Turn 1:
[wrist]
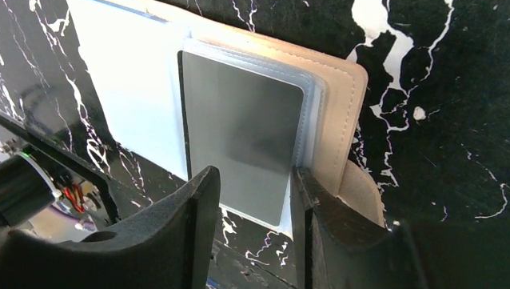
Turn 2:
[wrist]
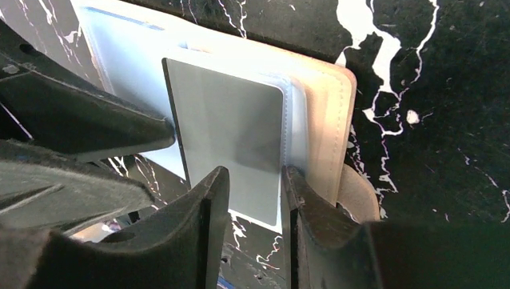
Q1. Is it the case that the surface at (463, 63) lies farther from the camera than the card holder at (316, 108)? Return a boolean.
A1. false

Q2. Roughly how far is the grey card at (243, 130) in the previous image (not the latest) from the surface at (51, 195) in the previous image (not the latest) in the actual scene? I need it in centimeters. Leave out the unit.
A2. 29.5

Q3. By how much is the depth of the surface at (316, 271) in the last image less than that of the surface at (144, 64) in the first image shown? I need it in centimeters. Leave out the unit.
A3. 10.5

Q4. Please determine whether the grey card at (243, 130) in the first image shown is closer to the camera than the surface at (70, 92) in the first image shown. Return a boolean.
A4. true

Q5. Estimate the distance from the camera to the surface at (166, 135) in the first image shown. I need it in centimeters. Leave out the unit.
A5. 19.1

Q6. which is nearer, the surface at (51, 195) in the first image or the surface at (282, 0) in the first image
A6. surface at (282, 0) in the first image

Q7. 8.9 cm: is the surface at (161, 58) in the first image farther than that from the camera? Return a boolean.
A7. true

